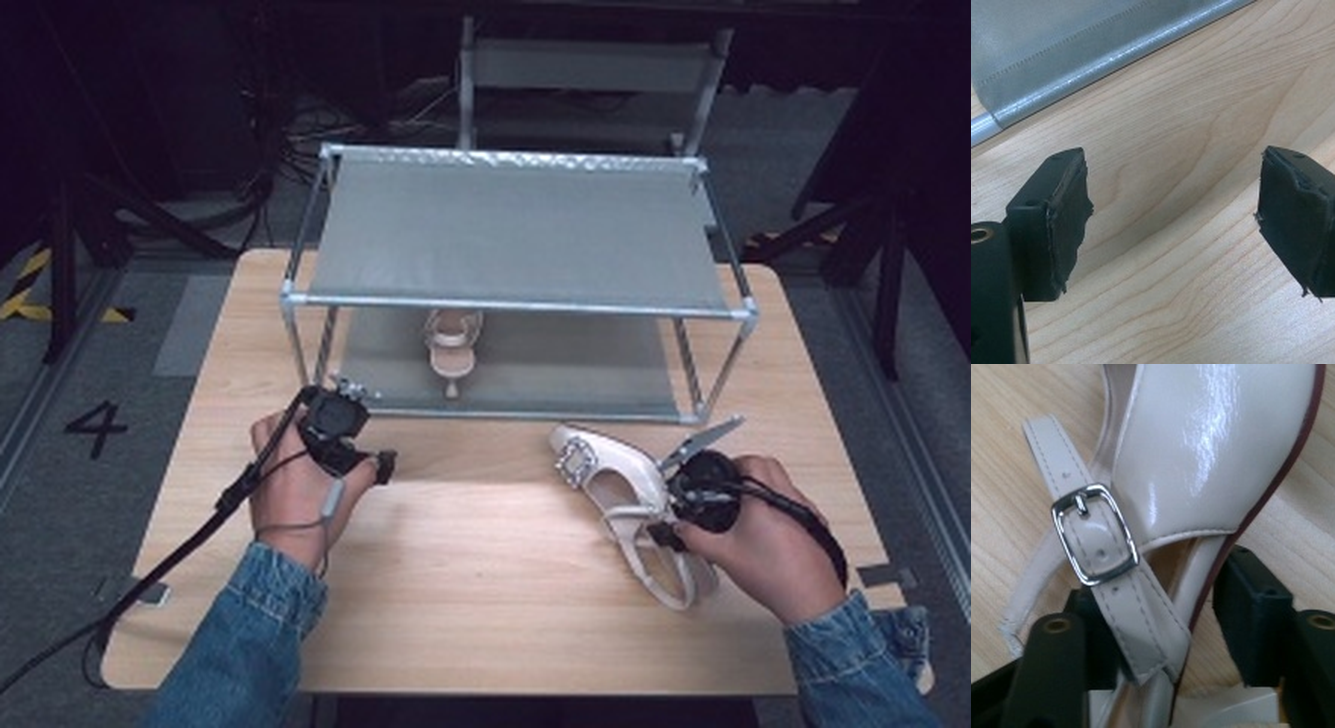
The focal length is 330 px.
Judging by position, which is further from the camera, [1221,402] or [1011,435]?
[1011,435]

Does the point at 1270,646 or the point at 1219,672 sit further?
the point at 1219,672

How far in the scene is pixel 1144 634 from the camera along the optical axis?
0.067 meters

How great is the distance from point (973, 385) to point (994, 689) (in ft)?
0.439

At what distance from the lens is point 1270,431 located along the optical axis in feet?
0.268

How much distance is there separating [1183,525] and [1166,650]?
32 millimetres

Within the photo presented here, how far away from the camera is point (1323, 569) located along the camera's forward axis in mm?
141

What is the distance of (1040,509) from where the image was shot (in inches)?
5.43

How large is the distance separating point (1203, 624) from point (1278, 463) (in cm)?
7.6

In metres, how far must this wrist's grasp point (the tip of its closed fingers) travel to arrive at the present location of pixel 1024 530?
0.065

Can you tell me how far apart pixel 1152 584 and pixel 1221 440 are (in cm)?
4.0

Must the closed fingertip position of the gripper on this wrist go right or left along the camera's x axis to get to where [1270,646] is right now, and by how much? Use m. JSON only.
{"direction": "right", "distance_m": 0.022}

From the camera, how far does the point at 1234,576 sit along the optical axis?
85mm

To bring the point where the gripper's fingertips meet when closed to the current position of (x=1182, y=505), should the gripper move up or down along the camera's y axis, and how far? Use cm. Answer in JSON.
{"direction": "up", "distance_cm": 1.7}

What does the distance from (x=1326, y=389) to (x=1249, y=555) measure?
10.3 cm

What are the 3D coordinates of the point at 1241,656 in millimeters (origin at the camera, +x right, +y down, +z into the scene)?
(22, 27, 82)

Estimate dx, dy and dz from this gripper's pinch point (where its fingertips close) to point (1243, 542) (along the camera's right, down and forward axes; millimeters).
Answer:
(33, -8, 28)

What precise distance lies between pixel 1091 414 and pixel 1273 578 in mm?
105

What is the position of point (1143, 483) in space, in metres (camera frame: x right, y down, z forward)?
(-0.002, -0.014, 0.072)

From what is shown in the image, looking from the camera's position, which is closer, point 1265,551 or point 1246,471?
point 1246,471

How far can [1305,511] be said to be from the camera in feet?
0.466

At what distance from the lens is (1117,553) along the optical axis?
0.068 meters

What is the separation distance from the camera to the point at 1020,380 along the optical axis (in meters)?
0.142

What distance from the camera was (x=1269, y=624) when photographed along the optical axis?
75 mm

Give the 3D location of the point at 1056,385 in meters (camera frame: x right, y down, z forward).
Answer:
(-0.042, -0.070, 0.142)
